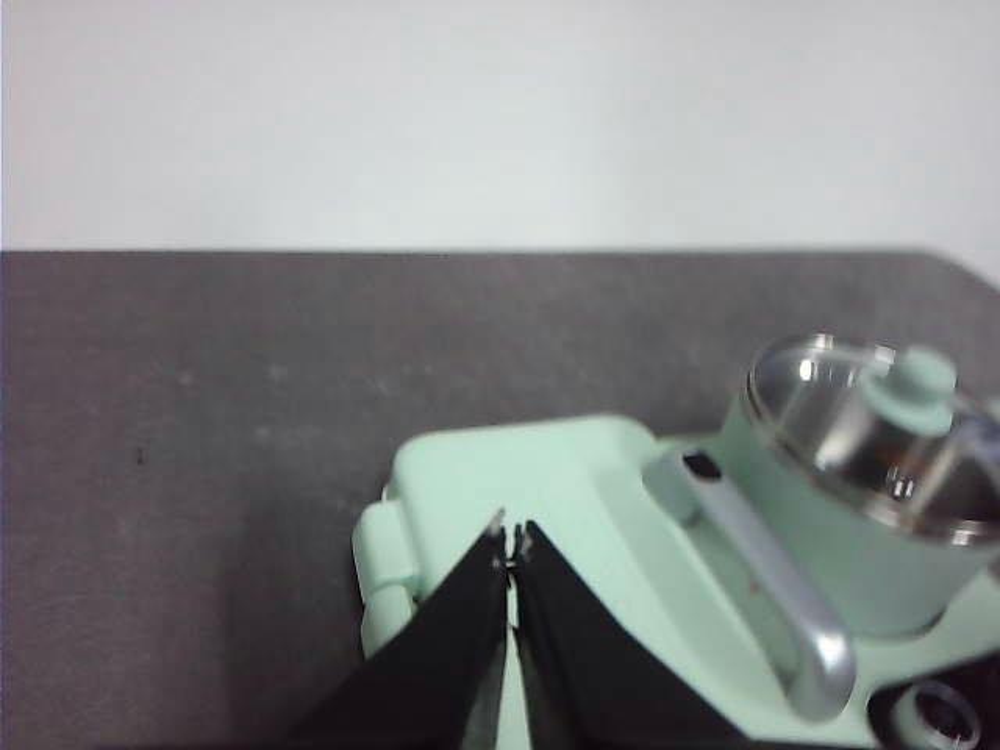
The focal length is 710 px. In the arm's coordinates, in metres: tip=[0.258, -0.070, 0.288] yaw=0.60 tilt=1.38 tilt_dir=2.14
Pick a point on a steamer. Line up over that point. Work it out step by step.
Steamer: at (853, 516)
Where the gripper would land: below the image
Error right in the image ≈ 0.186 m
Error up in the image ≈ 0.169 m
Image right, in the arm's axes = (cos(yaw), sin(yaw)) = (cos(0.60), sin(0.60)) = (0.825, 0.565)
Image up, in the arm's axes = (-sin(yaw), cos(yaw)) = (-0.565, 0.825)
Move = error right × image right + error up × image up = 0.186 × (0.825, 0.565) + 0.169 × (-0.565, 0.825) = (0.058, 0.245) m
Goal = tip + move = (0.258, -0.070) + (0.058, 0.245) = (0.316, 0.175) m
Length of the move = √(0.058² + 0.245²) = 0.252 m
Lined up before the move (within 0.02 m)? 0.252 ≥ 0.02, so no
